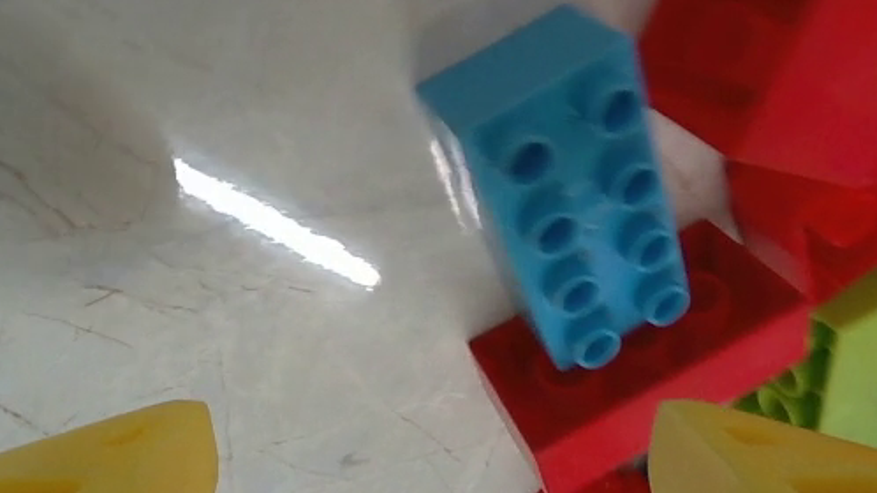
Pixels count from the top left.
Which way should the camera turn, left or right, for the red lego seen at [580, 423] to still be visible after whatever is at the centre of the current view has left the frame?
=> right
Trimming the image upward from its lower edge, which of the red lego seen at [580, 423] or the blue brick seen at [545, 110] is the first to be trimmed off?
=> the red lego
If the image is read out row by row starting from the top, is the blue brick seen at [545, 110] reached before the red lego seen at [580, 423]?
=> yes
